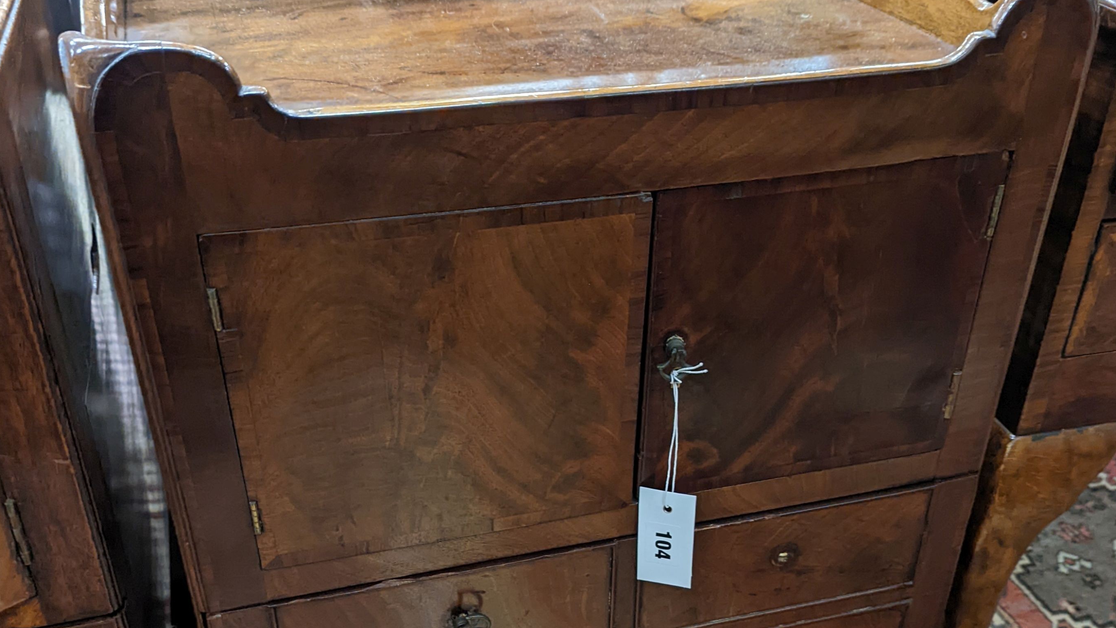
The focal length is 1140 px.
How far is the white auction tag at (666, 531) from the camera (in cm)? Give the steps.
Endpoints: (667, 490), (661, 583)
Real size ≈ 7.4 cm
Apparent size = sqrt((667 - 661)^2 + (583 - 490)^2) = 93 px
Distance from the camera = focal length * real size / apparent size = 1140 * 7.4 / 93 = 90.7 cm
